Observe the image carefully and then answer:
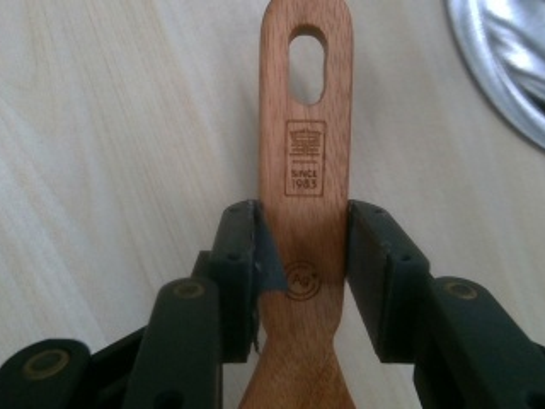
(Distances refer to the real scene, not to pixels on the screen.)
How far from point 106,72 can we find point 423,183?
0.379 feet

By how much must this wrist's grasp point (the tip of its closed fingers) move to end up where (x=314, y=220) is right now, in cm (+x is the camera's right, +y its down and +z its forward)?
(0.3, -0.5, -2.5)

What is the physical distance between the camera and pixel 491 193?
13.8cm

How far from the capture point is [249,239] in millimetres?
80

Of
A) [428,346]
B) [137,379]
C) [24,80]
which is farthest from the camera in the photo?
[24,80]

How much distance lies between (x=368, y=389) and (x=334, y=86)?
0.11 metres

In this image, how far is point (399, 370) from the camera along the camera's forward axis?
0.14 metres

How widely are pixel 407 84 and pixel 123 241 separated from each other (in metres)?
0.11

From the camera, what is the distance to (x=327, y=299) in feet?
0.29

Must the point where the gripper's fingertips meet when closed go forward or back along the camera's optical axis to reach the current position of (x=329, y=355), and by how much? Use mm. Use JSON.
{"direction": "back", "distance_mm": 23}

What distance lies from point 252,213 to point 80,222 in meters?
0.07

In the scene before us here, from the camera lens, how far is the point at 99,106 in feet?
0.39

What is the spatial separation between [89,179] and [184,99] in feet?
0.14

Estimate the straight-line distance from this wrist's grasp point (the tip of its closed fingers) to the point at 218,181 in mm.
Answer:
33

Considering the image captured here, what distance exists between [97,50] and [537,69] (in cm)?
15.3

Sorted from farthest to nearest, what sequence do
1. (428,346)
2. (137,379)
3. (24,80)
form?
(24,80)
(428,346)
(137,379)

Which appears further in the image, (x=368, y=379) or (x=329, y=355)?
(x=368, y=379)

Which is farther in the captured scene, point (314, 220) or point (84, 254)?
point (84, 254)

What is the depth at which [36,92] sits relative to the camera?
4.60 inches

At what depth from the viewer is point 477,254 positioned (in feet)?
0.46

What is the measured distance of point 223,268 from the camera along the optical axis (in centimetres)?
7.2

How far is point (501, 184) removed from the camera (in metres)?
0.14

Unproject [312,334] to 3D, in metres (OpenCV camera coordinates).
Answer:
(0.010, 0.032, 0.089)

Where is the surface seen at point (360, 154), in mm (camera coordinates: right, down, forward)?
(31, -18, 131)

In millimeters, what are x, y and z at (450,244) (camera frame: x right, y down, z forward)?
(66, 15, 137)

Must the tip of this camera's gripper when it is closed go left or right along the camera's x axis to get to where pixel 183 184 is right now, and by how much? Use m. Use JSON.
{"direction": "left", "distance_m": 0.037}
